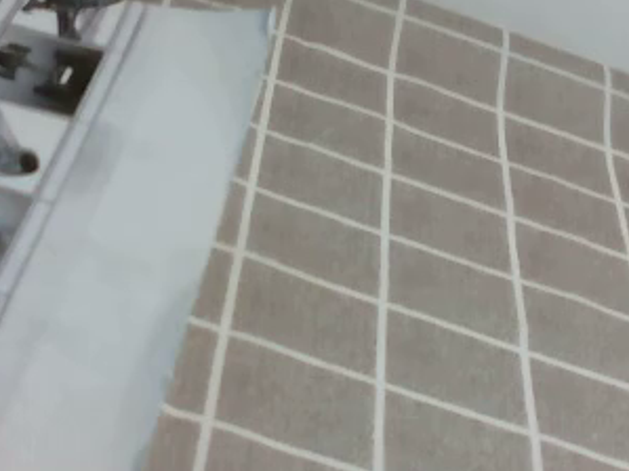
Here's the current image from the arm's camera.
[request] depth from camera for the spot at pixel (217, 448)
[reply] Estimated at 335 millimeters.
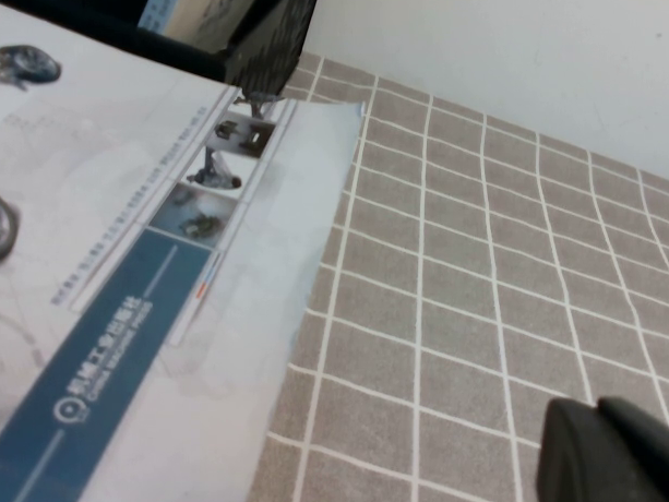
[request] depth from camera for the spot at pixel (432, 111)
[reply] Estimated at 565 millimeters.
